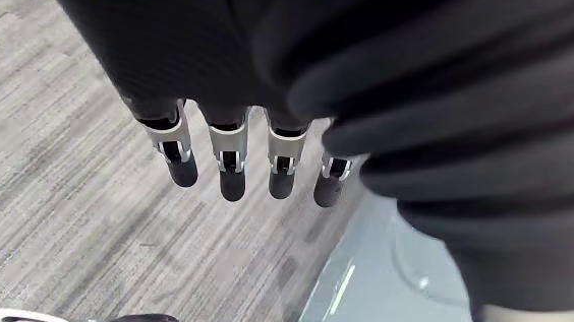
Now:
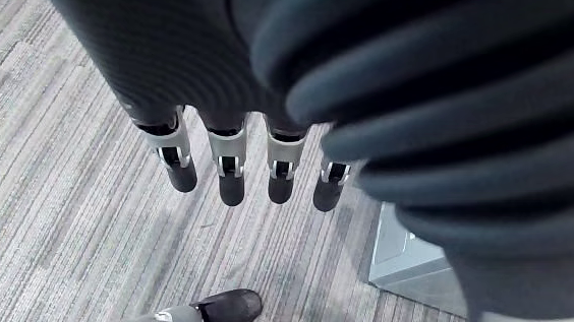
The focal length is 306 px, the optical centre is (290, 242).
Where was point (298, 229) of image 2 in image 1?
[240, 269]
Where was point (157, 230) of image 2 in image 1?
[93, 237]
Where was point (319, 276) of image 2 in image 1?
[247, 320]
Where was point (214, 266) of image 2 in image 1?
[142, 287]
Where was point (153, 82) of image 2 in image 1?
on the gripper
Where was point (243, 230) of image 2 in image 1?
[183, 257]
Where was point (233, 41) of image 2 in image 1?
on the gripper
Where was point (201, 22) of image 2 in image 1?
on the gripper
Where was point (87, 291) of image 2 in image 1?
out of view
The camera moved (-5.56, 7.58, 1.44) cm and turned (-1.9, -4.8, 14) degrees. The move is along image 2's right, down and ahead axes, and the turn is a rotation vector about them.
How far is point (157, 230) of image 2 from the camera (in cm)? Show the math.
Same point in image 1: (93, 237)
Lens distortion: small
With the camera's turn undone = (93, 237) rotated by (1.9, 4.8, -14) degrees = (131, 270)
Disparity in y = 270 - 230 = 40 px
Pixels from centre = 270 - 242 = 28 px
Depth = (focal length × move down - pixels from centre × move ahead) / disparity = (306 × 7.58 - 28 × 1.44) / 40 = (2319.48 - 40.32) / 40 = 2279.16 / 40 = 57.0 cm
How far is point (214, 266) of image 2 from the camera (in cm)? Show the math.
Same point in image 1: (142, 287)
Lens distortion: small
With the camera's turn undone = (142, 287) rotated by (1.9, 4.8, -14) degrees = (186, 305)
Disparity in y = 305 - 266 = 39 px
Pixels from centre = 305 - 242 = 63 px
Depth = (focal length × move down - pixels from centre × move ahead) / disparity = (306 × 7.58 - 63 × 1.44) / 39 = (2319.48 - 90.72) / 39 = 2228.76 / 39 = 57.1 cm
